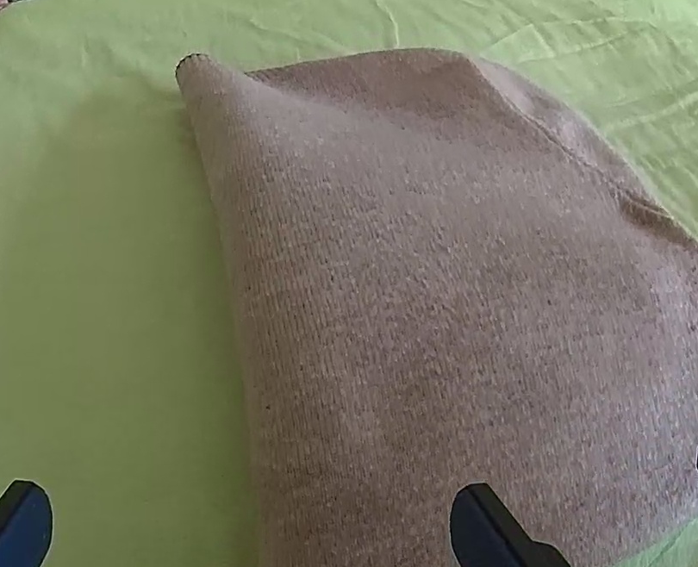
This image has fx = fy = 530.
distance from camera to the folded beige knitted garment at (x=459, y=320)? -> Around 19.4 centimeters.
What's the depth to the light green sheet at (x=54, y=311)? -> Somewhere near 26.1 centimeters.
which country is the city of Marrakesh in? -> Morocco
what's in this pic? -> A brownish-beige piece of knitwear lying on a light green cloth, with dark gripper tips at the bottom edge.
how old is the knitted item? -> Can't tell its age from a photo.
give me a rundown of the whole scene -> A brownish-beige knitted item, apparently folded, is lying on a light green cloth. The cloth has some creases, mostly toward the top right. Two dark gripper tips show at the bottom edge, and neither appears to be holding anything.
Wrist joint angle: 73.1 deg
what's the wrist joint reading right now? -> The wrist joint is at 73.1 deg.
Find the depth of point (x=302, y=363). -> Close to 18.4 centimeters.
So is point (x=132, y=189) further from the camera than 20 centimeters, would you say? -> yes
